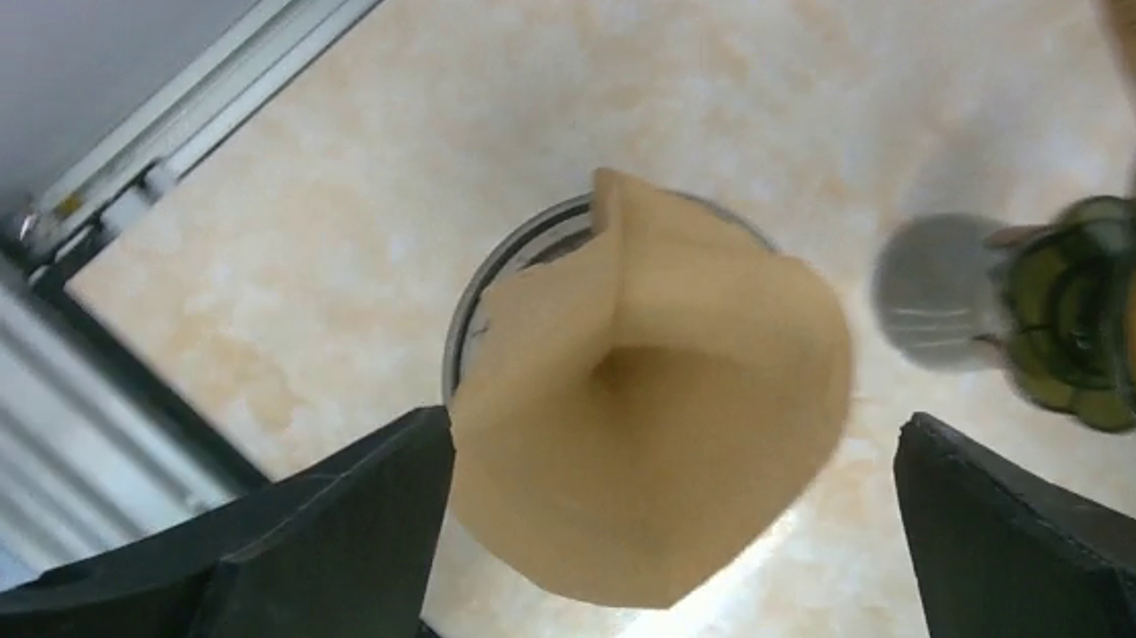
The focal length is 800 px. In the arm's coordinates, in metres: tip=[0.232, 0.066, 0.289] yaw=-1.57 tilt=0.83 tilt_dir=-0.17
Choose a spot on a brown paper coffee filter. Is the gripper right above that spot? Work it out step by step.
Brown paper coffee filter: at (649, 402)
Going straight down, the gripper lands at: (604, 364)
Offset right in the image ~ 0.014 m
Offset up in the image ~ -0.013 m
Image right, in the arm's axes = (cos(yaw), sin(yaw)) = (cos(-1.57), sin(-1.57)) = (0.001, -1.000)
Image up, in the arm's axes = (-sin(yaw), cos(yaw)) = (1.000, 0.001)
Move = offset right * image right + offset up * image up = 0.014 * (0.001, -1.000) + (-0.013) * (1.000, 0.001) = (-0.013, -0.014) m
New position = tip + move = (0.232, 0.066) + (-0.013, -0.014) = (0.219, 0.052) m
Length of the move = sqrt((-0.013)**2 + (-0.014)**2) = 0.019 m
Lined up (within 0.02 m)? 0.019 < 0.02, so yes
